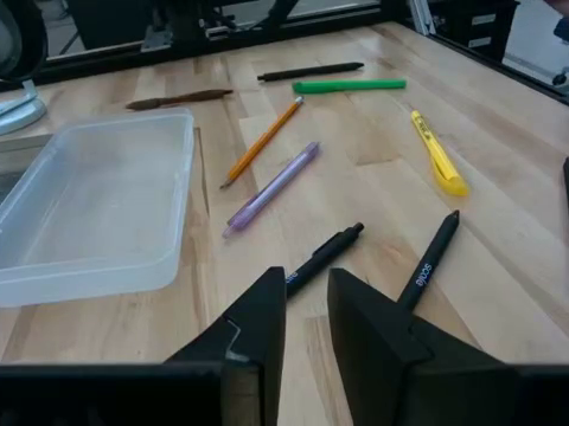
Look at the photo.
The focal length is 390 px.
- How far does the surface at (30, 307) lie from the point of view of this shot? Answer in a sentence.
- I'd estimate 10.1 in.
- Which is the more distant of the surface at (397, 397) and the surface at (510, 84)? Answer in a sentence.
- It's the surface at (510, 84).
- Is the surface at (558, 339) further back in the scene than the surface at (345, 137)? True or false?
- False.
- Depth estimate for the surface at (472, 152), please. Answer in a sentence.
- It's about 13.8 in away.
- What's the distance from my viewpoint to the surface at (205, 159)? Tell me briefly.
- Roughly 15.4 in.
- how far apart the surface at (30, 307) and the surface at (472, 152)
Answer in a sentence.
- I'd say 14.8 in.
